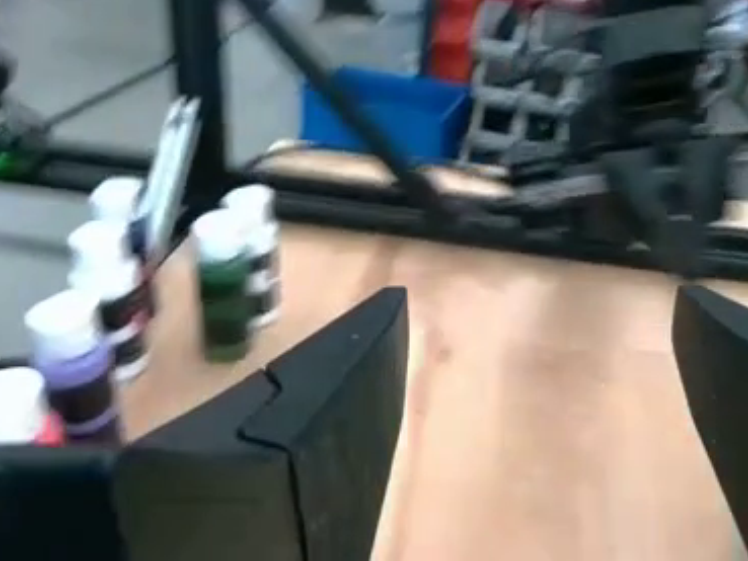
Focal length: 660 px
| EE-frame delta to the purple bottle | left 8 inches, down 5 inches and forward 7 inches |
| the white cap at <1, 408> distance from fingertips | 10 inches |
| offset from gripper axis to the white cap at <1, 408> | left 8 inches and down 4 inches |
